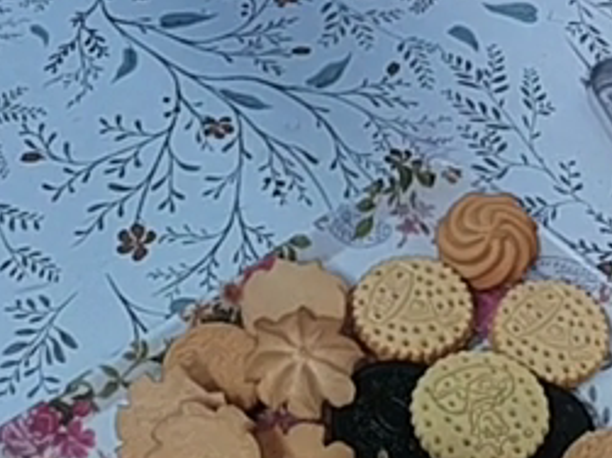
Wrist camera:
If I flick the golden cookie at <479, 408> sideways toward whichever left-or-right border of the image is farthest, does it go left or right?
=> left
Sliding the golden cookie at <479, 408> straight sideways in the image until it meets the flower-shaped cookie at <298, 361>, which direction would it travel: right or left?
=> left
